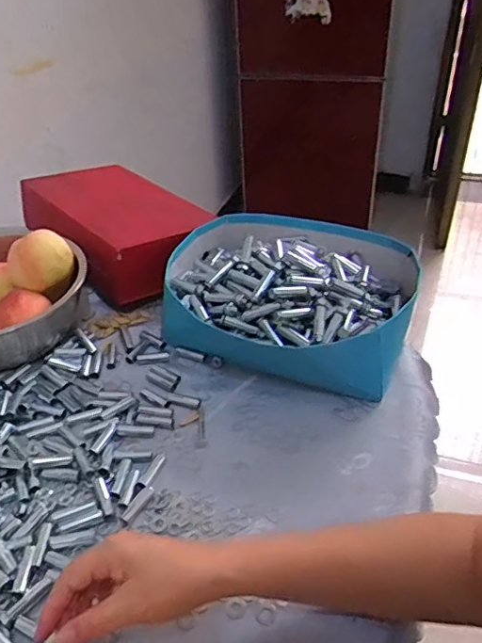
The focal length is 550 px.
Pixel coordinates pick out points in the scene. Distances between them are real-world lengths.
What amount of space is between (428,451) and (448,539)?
0.578 feet

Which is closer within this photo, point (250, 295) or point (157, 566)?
point (157, 566)

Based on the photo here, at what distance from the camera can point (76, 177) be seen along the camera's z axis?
2.892 feet

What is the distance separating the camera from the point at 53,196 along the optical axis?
2.707ft

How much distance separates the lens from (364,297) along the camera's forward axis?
0.635 meters

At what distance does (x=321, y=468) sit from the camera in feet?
1.794

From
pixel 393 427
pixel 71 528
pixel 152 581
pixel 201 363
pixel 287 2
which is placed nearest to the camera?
pixel 152 581

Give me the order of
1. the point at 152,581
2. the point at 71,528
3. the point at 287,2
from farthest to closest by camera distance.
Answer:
the point at 287,2 > the point at 71,528 > the point at 152,581

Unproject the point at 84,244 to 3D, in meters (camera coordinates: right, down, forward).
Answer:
(-0.208, -0.102, 0.730)

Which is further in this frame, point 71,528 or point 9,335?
point 9,335

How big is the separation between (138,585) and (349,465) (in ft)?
0.831

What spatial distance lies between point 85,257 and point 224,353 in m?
0.233

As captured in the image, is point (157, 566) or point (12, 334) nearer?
point (157, 566)

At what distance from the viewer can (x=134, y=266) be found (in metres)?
0.706

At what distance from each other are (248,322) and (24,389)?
0.271 meters

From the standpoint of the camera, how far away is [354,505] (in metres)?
0.520

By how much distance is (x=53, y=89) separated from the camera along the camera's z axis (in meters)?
1.269

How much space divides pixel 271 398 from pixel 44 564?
28.2 cm

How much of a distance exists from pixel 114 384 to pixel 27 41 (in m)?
0.955

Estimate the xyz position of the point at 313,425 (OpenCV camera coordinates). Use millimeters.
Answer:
(78, 112, 592)

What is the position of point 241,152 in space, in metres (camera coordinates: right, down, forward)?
(0.002, -0.753, 2.470)

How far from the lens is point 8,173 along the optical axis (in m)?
1.274

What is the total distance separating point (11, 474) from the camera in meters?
0.541
